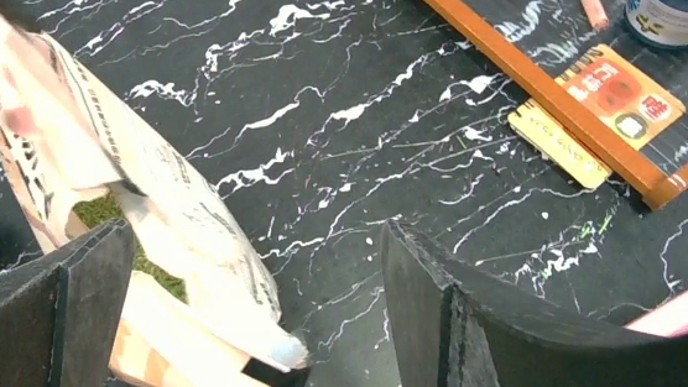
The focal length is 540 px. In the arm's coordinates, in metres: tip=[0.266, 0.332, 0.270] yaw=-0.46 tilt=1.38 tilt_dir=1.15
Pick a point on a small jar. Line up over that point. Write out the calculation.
Small jar: at (683, 0)
Where the gripper would land: (339, 367)
Gap right in the image ~ 0.261 m
Gap up in the image ~ 0.220 m
Image right, in the arm's axes = (cos(yaw), sin(yaw)) = (cos(-0.46), sin(-0.46)) = (0.896, -0.444)
Image up, in the arm's axes = (-sin(yaw), cos(yaw)) = (0.444, 0.896)
Move = gap right * image right + gap up * image up = 0.261 * (0.896, -0.444) + 0.220 * (0.444, 0.896) = (0.332, 0.081) m
Goal = tip + move = (0.266, 0.332) + (0.332, 0.081) = (0.598, 0.413) m
Distance to move = sqrt(0.332**2 + 0.081**2) = 0.342 m
Lined up before the move (within 0.02 m)? 0.342 >= 0.02, so no
